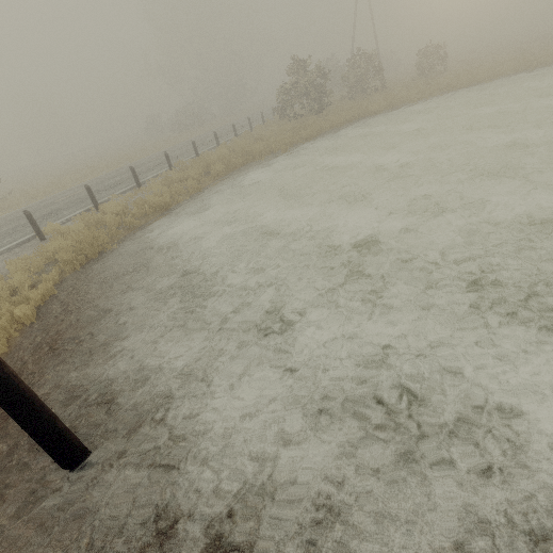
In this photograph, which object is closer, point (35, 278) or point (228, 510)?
point (228, 510)

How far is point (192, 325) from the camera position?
539cm

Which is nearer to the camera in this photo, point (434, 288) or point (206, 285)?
point (434, 288)

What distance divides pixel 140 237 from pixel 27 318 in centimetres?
402

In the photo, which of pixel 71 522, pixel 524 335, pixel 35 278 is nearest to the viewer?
pixel 71 522

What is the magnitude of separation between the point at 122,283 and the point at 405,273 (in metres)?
5.68

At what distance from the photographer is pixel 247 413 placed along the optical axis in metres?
3.72

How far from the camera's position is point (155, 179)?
16184 mm

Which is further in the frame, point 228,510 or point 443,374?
point 443,374

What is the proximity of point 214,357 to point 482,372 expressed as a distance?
314 cm

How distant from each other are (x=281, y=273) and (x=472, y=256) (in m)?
3.13

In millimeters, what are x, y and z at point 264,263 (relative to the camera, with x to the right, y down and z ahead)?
(-249, -254, 6794)

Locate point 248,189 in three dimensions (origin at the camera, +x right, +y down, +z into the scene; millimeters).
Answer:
(-1008, -3091, 12053)

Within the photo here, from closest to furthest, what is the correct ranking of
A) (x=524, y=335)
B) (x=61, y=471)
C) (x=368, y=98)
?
1. (x=61, y=471)
2. (x=524, y=335)
3. (x=368, y=98)

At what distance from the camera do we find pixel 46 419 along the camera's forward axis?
330 cm

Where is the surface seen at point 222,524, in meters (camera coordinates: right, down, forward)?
(-0.46, 2.06, 2.79)

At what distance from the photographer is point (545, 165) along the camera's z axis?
827 centimetres

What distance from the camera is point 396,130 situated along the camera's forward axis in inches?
608

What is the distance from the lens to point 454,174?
9.06 metres

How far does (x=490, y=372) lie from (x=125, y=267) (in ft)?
24.3

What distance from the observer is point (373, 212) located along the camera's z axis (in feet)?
26.1
